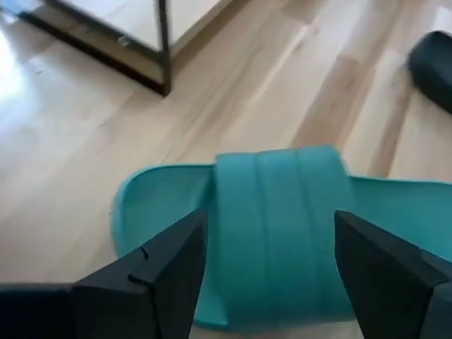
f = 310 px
Input: alignment move for the teal slide at 307,236?
(A) left: 0.9 inches, up: 1.3 inches (B) right: 0.9 inches, up: 1.3 inches (C) right: 0.9 inches, down: 1.3 inches (D) left: 0.9 inches, down: 1.3 inches
Output: (C)
Input: how far till the fingertips are even with the teal slide at 307,236
(A) 0.9 inches (B) 1.8 inches (C) 0.4 inches
Output: (B)
